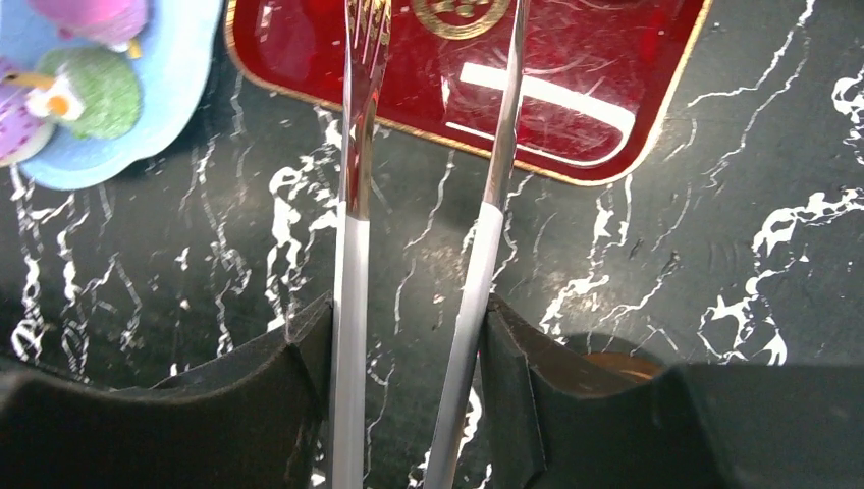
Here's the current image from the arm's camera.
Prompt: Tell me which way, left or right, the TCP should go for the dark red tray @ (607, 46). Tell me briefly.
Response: Going by the photo, right.

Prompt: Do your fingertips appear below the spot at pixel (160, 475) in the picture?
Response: No.

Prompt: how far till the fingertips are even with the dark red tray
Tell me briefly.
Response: 5.8 in ahead.

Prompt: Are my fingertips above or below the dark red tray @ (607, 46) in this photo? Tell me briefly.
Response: In the photo, the fingertips are below the dark red tray @ (607, 46).

